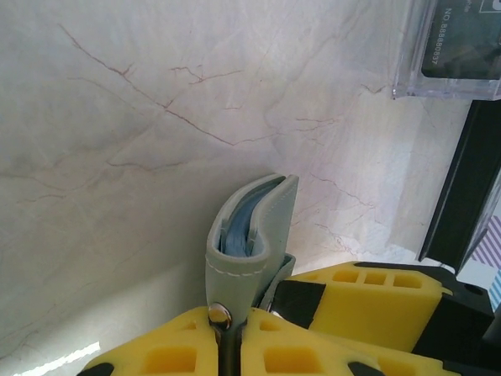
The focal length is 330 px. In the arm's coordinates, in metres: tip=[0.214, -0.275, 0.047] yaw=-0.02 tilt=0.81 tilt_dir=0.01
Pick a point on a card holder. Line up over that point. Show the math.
Card holder: at (253, 228)
Where the gripper would land: (164, 281)
Gap right in the picture: about 0.015 m
Gap up in the picture: about 0.024 m
Picture right, in the arm's axes = (cos(yaw), sin(yaw)) = (cos(-0.02), sin(-0.02)) = (1.000, -0.020)
Picture up, in the arm's axes = (-sin(yaw), cos(yaw)) = (0.020, 1.000)
Move = gap right * picture right + gap up * picture up = 0.015 * (1.000, -0.020) + 0.024 * (0.020, 1.000) = (0.015, 0.024) m
New position = tip + move = (0.214, -0.275) + (0.015, 0.024) = (0.229, -0.251) m
Length of the move = sqrt(0.015^2 + 0.024^2) = 0.028 m
Lined up already (within 0.02 m)? 0.028 >= 0.02, so no
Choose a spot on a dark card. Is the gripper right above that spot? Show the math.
Dark card: at (459, 42)
Where the gripper would land: (164, 281)
Gap right in the picture: about 0.181 m
Gap up in the picture: about 0.075 m
Picture right, in the arm's axes = (cos(yaw), sin(yaw)) = (cos(-0.02), sin(-0.02)) = (1.000, -0.020)
Picture up, in the arm's axes = (-sin(yaw), cos(yaw)) = (0.020, 1.000)
Move = gap right * picture right + gap up * picture up = 0.181 * (1.000, -0.020) + 0.075 * (0.020, 1.000) = (0.182, 0.071) m
New position = tip + move = (0.214, -0.275) + (0.182, 0.071) = (0.396, -0.204) m
Length of the move = sqrt(0.182^2 + 0.071^2) = 0.195 m
Lined up (within 0.02 m)? 0.195 >= 0.02, so no
